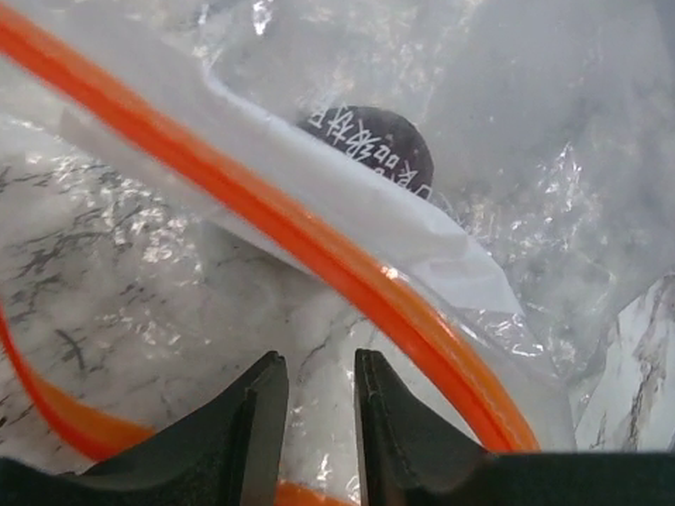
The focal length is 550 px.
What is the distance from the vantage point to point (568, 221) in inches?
11.52

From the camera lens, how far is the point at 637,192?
358 mm

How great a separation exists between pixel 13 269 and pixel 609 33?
379 mm

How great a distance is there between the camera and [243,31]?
179mm

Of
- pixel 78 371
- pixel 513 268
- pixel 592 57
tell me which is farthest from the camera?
pixel 592 57

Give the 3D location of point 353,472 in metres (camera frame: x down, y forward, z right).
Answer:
(0.072, 0.175, 0.005)

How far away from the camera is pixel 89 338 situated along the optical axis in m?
0.133

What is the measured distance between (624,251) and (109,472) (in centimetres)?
33.5

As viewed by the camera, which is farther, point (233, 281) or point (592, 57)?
point (592, 57)

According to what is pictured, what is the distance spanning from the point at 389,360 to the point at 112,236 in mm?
102

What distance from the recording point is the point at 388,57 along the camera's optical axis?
0.222 meters

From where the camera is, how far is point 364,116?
0.154 metres

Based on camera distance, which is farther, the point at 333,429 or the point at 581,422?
the point at 581,422

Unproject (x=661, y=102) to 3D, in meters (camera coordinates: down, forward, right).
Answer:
(-0.111, 0.411, 0.240)

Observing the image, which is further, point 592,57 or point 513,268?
point 592,57

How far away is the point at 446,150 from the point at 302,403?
0.125m

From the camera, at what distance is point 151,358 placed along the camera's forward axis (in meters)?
0.141

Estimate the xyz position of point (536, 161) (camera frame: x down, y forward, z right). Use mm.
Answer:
(-46, 281, 100)

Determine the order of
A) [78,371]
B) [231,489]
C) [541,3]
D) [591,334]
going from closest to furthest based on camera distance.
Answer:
[231,489] < [78,371] < [591,334] < [541,3]

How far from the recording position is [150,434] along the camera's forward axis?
0.137 meters

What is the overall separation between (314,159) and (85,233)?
59mm

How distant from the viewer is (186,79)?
0.157 m

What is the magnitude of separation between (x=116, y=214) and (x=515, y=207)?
184 millimetres
